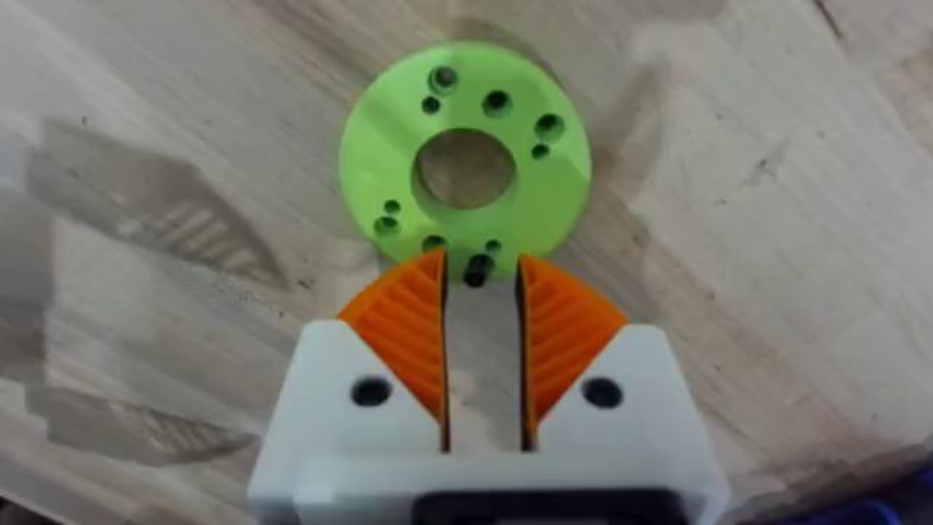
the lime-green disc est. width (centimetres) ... 8.6
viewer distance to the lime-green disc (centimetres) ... 17.1
